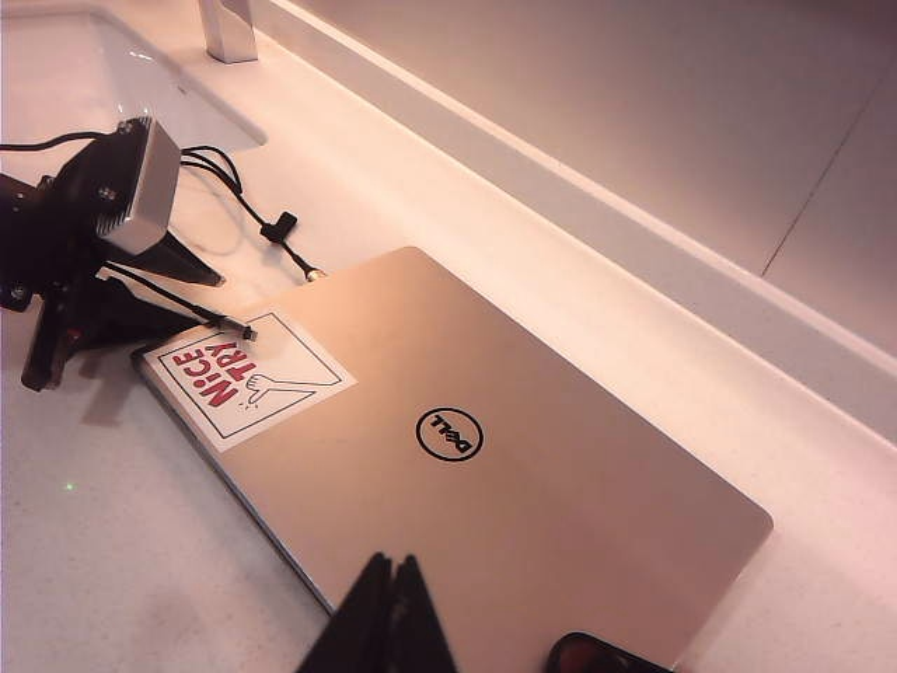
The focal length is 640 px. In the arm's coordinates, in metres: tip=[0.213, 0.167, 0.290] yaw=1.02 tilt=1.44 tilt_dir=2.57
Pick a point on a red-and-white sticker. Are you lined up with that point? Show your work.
Red-and-white sticker: pixel (238, 386)
Where the gripper would land if lowered straight down: below the picture
Error right in the picture ≈ -0.085 m
Error up in the picture ≈ 0.219 m
Picture right, in the arm's axes = (cos(yaw), sin(yaw)) = (cos(1.02), sin(1.02)) = (0.523, 0.852)
Picture up, in the arm's axes = (-sin(yaw), cos(yaw)) = (-0.852, 0.523)
Move = error right × picture right + error up × picture up = -0.085 × (0.523, 0.852) + 0.219 × (-0.852, 0.523) = (-0.231, 0.042) m
Target = tip + move = (0.213, 0.167) + (-0.231, 0.042) = (-0.018, 0.209) m
Distance to move = √((-0.231)² + 0.042²) = 0.235 m
Lined up (within 0.02 m)? 0.235 ≥ 0.02, so no
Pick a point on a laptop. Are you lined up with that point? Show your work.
Laptop: pixel (394, 419)
Where the gripper would land if lowered straight down: below the picture
Error right in the picture ≈ 0.007 m
Error up in the picture ≈ 0.210 m
Picture right, in the arm's axes = (cos(yaw), sin(yaw)) = (cos(1.02), sin(1.02)) = (0.523, 0.852)
Picture up, in the arm's axes = (-sin(yaw), cos(yaw)) = (-0.852, 0.523)
Move = error right × picture right + error up × picture up = 0.007 × (0.523, 0.852) + 0.210 × (-0.852, 0.523) = (-0.175, 0.116) m
Target = tip + move = (0.213, 0.167) + (-0.175, 0.116) = (0.038, 0.283) m
Distance to move = √((-0.175)² + 0.116²) = 0.210 m
Lined up (within 0.02 m)? 0.210 ≥ 0.02, so no
